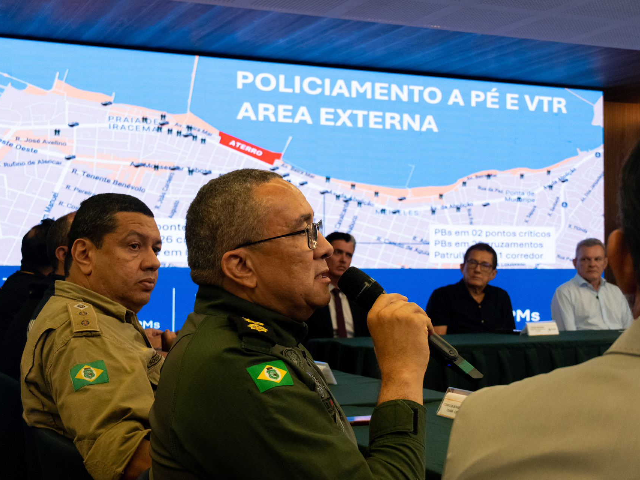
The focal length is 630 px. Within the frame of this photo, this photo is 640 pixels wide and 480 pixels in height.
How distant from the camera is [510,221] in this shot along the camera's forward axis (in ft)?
21.7

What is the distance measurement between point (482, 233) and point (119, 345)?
17.8 feet

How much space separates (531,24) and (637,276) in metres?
5.20

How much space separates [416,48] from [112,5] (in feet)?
8.80

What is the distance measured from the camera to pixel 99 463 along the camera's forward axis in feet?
3.99

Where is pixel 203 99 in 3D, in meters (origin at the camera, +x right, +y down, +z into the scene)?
(-1.05, -1.27, 5.66)

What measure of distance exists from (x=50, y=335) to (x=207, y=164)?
4.28 m

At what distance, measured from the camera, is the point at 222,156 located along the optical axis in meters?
5.71

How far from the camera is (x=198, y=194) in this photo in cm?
120

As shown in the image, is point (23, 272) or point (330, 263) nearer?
point (23, 272)

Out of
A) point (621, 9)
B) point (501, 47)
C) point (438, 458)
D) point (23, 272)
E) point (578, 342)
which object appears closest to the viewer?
point (438, 458)

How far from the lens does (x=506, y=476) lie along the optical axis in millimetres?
574

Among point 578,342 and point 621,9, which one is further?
point 621,9

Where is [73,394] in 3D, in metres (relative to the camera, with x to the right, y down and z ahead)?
(-0.54, 0.34, 1.37)

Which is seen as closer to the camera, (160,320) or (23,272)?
(23,272)

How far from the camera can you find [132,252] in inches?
71.6

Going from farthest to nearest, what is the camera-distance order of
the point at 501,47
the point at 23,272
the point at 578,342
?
the point at 501,47 → the point at 578,342 → the point at 23,272

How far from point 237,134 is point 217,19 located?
1098 millimetres

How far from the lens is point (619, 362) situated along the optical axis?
0.56 meters

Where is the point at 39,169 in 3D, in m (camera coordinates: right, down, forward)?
(-2.35, -0.59, 5.22)

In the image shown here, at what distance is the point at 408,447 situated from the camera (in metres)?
1.01

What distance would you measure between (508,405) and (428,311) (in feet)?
13.0

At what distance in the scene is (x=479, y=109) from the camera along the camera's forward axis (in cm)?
654
